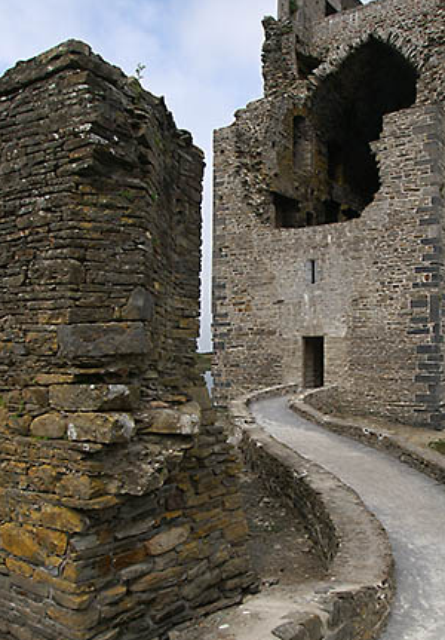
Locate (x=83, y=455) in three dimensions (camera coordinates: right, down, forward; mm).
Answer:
(-945, 946, 4053)

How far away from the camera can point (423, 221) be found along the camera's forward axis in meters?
14.9

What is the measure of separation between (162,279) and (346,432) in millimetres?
8799

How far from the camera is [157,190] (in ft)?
16.2

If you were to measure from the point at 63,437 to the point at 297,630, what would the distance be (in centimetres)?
211

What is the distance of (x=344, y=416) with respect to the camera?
15718 mm

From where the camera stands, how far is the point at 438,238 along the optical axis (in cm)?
1473

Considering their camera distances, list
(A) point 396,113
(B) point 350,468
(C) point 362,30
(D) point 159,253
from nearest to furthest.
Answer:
(D) point 159,253 < (B) point 350,468 < (A) point 396,113 < (C) point 362,30

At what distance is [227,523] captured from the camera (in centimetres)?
487

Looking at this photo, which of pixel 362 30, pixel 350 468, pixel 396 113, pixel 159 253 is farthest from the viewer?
pixel 362 30

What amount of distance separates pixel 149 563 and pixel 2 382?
1789mm

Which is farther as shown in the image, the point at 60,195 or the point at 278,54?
the point at 278,54

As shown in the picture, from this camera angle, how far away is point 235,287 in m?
18.7

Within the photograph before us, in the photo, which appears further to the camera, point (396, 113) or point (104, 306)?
point (396, 113)

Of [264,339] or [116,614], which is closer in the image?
[116,614]

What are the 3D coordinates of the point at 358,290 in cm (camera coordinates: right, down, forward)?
(382, -81, 1601)

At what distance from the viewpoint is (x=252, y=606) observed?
4247mm

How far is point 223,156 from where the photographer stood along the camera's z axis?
1962cm

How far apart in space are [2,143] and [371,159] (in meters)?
20.7

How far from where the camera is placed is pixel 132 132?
15.6 ft

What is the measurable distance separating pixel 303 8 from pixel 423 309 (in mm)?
11447

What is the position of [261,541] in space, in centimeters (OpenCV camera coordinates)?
(52, 298, 743)

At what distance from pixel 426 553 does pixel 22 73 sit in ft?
19.4
